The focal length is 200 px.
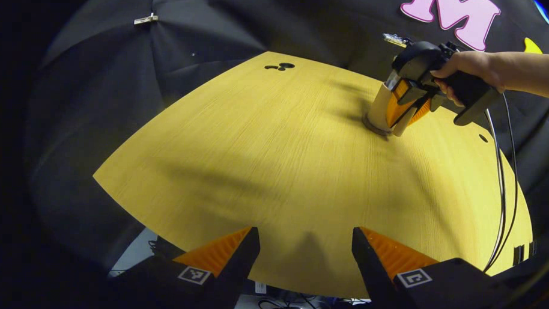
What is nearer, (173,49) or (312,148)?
(312,148)

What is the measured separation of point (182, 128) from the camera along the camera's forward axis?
0.337 meters

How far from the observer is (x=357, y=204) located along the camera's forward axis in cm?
25.6

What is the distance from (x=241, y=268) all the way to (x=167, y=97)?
0.755m

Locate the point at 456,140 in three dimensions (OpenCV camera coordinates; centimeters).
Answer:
(55.9, -4.2, 39.8)

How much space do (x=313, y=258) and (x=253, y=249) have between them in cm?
9.8

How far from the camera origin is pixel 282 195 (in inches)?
10.26

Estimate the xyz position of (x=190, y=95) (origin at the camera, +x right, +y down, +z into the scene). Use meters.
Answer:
(-0.213, -0.158, 0.420)

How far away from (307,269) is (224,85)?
480mm

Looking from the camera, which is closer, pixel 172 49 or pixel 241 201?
pixel 241 201

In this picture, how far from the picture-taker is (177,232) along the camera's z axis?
0.672 ft

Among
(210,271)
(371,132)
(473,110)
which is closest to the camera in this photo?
(210,271)

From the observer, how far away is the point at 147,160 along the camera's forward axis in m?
0.277

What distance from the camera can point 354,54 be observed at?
1.865 feet

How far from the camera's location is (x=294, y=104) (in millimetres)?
431

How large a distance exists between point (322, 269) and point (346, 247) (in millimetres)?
45

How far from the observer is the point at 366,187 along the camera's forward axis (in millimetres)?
279

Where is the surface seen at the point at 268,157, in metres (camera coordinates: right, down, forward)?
(-0.010, 0.005, 0.309)

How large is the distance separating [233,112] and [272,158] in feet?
0.510

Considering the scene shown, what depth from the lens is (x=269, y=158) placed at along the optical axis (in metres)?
0.308

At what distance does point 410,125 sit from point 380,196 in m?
0.308

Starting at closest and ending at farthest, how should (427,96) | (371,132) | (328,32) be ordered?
(427,96) < (371,132) < (328,32)

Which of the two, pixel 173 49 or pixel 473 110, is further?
pixel 173 49
